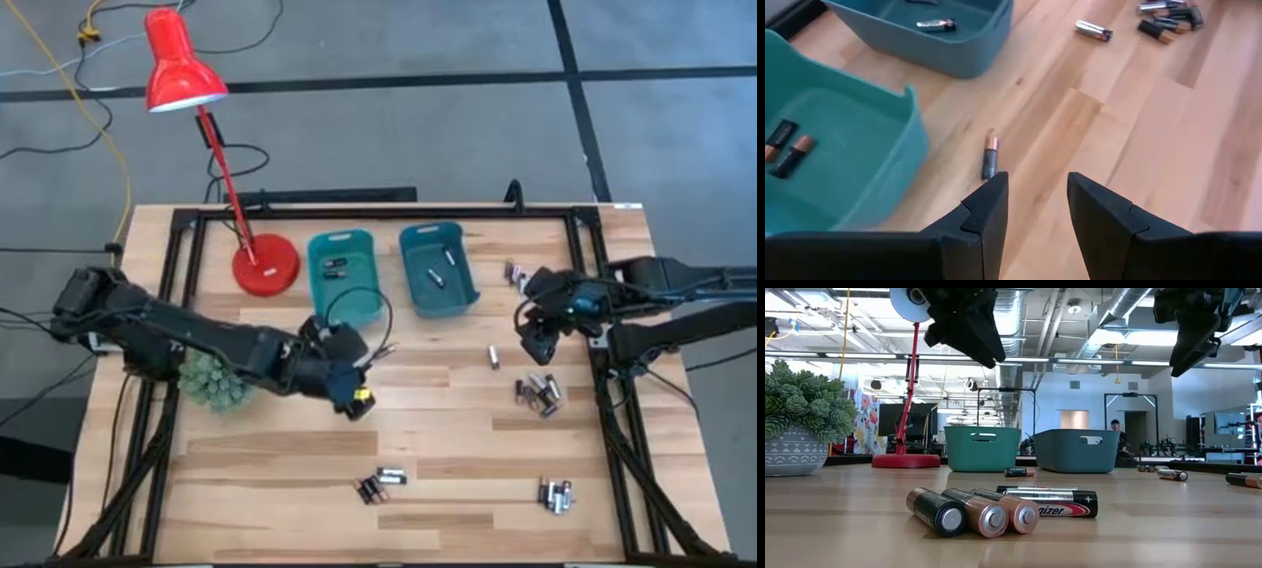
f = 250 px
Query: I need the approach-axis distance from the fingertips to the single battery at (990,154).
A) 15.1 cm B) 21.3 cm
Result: A)
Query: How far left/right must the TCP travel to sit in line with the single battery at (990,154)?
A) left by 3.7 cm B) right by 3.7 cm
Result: A)
